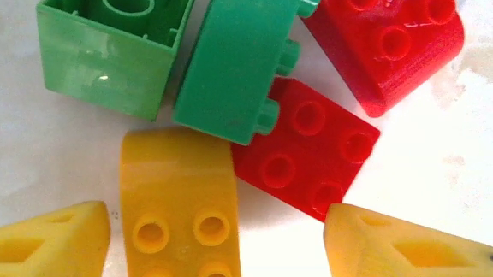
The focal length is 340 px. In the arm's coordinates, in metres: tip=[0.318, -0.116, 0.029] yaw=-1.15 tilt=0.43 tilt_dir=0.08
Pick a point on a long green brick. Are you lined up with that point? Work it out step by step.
Long green brick: at (258, 10)
Where the gripper would land: (216, 220)
Error right in the picture: about 0.007 m
Error up in the picture: about 0.055 m
Picture right, in the arm's axes = (cos(yaw), sin(yaw)) = (cos(-1.15), sin(-1.15)) = (0.408, -0.913)
Picture up, in the arm's axes = (-sin(yaw), cos(yaw)) = (0.913, 0.408)
Move = error right * picture right + error up * picture up = 0.007 * (0.408, -0.913) + 0.055 * (0.913, 0.408) = (0.053, 0.016) m
Goal = tip + move = (0.318, -0.116) + (0.053, 0.016) = (0.371, -0.100) m
Distance to move = sqrt(0.053^2 + 0.016^2) = 0.055 m
Lined up (within 0.02 m)? 0.055 >= 0.02, so no
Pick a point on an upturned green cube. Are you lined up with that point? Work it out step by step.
Upturned green cube: at (117, 32)
Where the gripper would land: (216, 220)
Error right in the picture: about -0.024 m
Error up in the picture: about 0.049 m
Picture right, in the arm's axes = (cos(yaw), sin(yaw)) = (cos(-1.15), sin(-1.15)) = (0.408, -0.913)
Picture up, in the arm's axes = (-sin(yaw), cos(yaw)) = (0.913, 0.408)
Move = error right * picture right + error up * picture up = -0.024 * (0.408, -0.913) + 0.049 * (0.913, 0.408) = (0.035, 0.042) m
Goal = tip + move = (0.318, -0.116) + (0.035, 0.042) = (0.353, -0.074) m
Distance to move = sqrt(0.035^2 + 0.042^2) = 0.055 m
Lined up (within 0.02 m)? 0.055 >= 0.02, so no
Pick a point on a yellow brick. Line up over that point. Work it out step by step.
Yellow brick: at (180, 205)
Where the gripper would land: (216, 220)
Error right in the picture: about -0.011 m
Error up in the picture: about 0.006 m
Picture right, in the arm's axes = (cos(yaw), sin(yaw)) = (cos(-1.15), sin(-1.15)) = (0.408, -0.913)
Picture up, in the arm's axes = (-sin(yaw), cos(yaw)) = (0.913, 0.408)
Move = error right * picture right + error up * picture up = -0.011 * (0.408, -0.913) + 0.006 * (0.913, 0.408) = (0.001, 0.012) m
Goal = tip + move = (0.318, -0.116) + (0.001, 0.012) = (0.319, -0.104) m
Distance to move = sqrt(0.001^2 + 0.012^2) = 0.012 m
Lined up already (within 0.02 m)? 0.012 < 0.02, so yes
